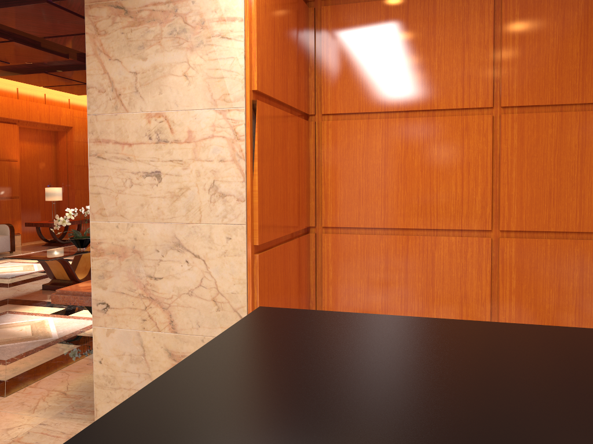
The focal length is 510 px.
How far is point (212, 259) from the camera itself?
268 centimetres

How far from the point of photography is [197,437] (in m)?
0.57

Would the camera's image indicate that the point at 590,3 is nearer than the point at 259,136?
No

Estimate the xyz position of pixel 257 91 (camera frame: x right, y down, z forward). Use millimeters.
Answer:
(-201, -575, 2680)

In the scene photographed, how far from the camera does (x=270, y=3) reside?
9.23 feet

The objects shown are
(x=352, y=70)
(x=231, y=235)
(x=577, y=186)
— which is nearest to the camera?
(x=231, y=235)

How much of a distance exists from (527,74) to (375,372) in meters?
3.03

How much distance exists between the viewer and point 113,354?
2880 millimetres

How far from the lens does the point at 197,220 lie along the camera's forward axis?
2.70 m

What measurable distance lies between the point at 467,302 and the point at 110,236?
7.51ft

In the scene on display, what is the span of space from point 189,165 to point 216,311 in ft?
2.57

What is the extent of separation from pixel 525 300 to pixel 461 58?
1.63 meters

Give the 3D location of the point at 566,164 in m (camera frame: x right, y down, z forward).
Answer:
(1.69, -0.23, 3.21)

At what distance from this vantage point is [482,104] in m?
3.33

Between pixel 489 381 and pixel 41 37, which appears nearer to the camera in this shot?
pixel 489 381

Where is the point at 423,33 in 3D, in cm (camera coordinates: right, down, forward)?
(85, -112, 341)

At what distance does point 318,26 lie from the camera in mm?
3627

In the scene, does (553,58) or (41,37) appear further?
(41,37)

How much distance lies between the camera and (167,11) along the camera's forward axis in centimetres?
269

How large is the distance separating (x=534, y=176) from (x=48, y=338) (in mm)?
4241

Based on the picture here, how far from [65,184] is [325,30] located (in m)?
10.9

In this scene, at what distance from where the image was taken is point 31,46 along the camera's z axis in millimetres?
7120

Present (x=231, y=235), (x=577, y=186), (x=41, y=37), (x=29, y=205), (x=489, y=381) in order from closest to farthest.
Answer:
1. (x=489, y=381)
2. (x=231, y=235)
3. (x=577, y=186)
4. (x=41, y=37)
5. (x=29, y=205)
